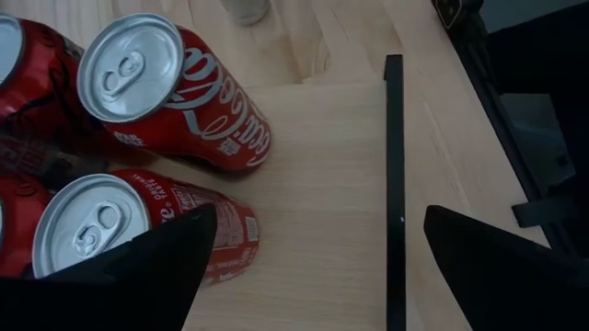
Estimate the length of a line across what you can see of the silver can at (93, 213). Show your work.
Actual size ≈ 4.6 cm
Endpoints: (33, 241), (137, 194)
Size in the image = sqrt((137 - 33)^2 + (241 - 194)^2) = 114 px
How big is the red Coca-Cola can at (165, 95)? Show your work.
Actual size ≈ 10.8 cm
Endpoints: (102, 32), (241, 171)
Size in the image = sqrt((241 - 102)^2 + (171 - 32)^2) = 197 px
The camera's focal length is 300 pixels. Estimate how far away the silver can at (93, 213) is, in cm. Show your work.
Distance = focal length * actual size / size in the image = 300 * 4.6 / 114 = 12.1 cm
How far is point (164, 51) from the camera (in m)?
0.128
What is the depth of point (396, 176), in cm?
18.4
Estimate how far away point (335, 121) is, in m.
0.234
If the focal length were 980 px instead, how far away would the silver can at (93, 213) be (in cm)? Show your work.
Distance = focal length * actual size / size in the image = 980 * 4.6 / 114 = 39.5 cm
